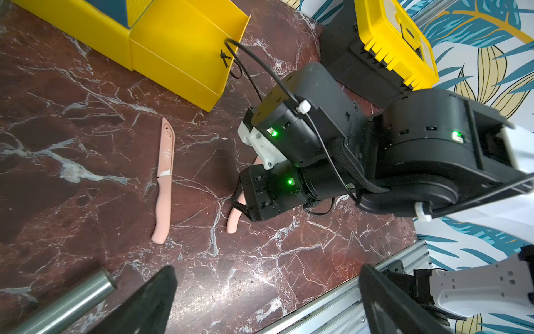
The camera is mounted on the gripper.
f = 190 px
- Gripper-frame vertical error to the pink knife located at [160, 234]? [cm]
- Down 10.1 centimetres.
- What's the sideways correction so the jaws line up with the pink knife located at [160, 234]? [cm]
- Left 14.1 centimetres.
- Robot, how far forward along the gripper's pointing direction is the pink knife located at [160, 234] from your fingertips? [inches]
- Approximately 4.8 inches.
